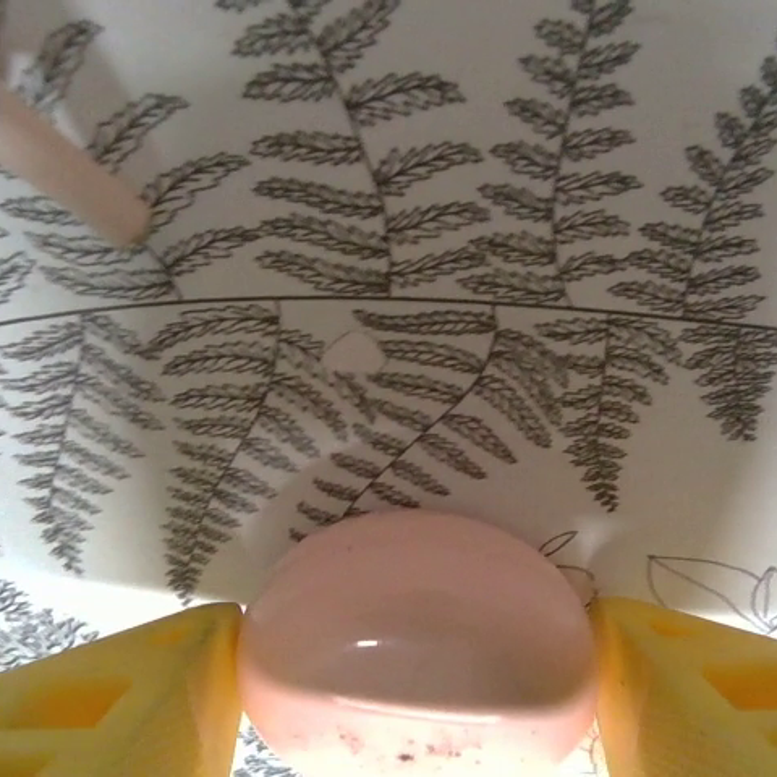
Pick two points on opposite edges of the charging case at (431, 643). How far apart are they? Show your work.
Actual size ~ 4.7 cm
Edge pixels: (240, 643), (593, 643)
Size in pixels = 593 - 240 = 353 px
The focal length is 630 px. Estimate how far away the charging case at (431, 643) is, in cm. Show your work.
Distance = focal length * actual size / size in pixels = 630 * 4.7 / 353 = 8.4 cm
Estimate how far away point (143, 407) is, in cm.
8.2
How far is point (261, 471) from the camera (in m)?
0.086
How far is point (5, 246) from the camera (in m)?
0.072
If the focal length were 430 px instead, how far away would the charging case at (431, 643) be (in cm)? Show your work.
Distance = focal length * actual size / size in pixels = 430 * 4.7 / 353 = 5.7 cm
